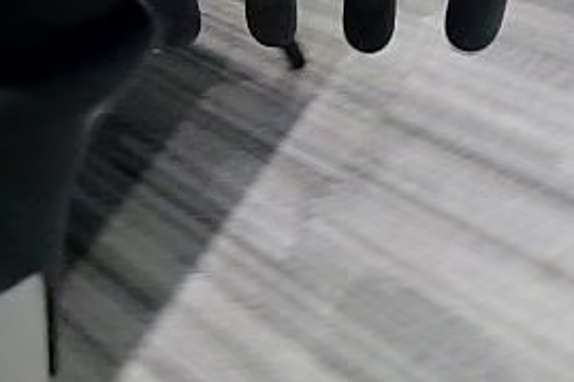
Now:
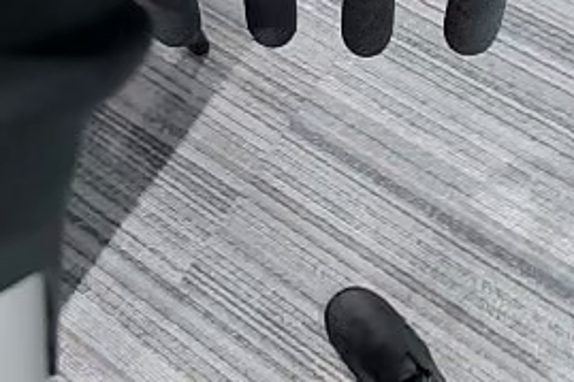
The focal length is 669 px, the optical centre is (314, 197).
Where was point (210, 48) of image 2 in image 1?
[306, 61]
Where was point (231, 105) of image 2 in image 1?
[327, 106]
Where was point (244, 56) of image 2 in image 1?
[338, 65]
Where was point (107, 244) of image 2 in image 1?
[217, 231]
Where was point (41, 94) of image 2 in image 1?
on the gripper
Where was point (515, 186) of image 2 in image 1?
out of view
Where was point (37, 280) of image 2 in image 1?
on the gripper
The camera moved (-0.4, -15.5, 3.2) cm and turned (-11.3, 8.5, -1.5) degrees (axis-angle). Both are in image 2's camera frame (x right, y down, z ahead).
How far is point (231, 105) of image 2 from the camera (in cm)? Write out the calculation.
Same point in image 1: (327, 106)
Lens distortion: small
Without the rotation = (327, 106) rotated by (11.3, -8.5, 1.5) degrees = (229, -36)
Shift in y = -36 - 105 = -141 px
Pixels from centre = -36 - 197 = -233 px
Depth = (focal length × move down - pixels from centre × move ahead) / shift = (669 × (-15.5) - (-233) × 3.2) / (-141) = (-10369.5 - (-745.6)) / (-141) = -9623.9 / (-141) = 68.3 cm
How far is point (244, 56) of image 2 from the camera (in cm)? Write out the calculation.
Same point in image 1: (338, 65)
Lens distortion: small
Without the rotation = (338, 65) rotated by (11.3, -8.5, 1.5) degrees = (242, -82)
Shift in y = -82 - 56 = -138 px
Pixels from centre = -82 - 197 = -279 px
Depth = (focal length × move down - pixels from centre × move ahead) / shift = (669 × (-15.5) - (-279) × 3.2) / (-138) = (-10369.5 - (-892.8)) / (-138) = -9476.7 / (-138) = 68.7 cm
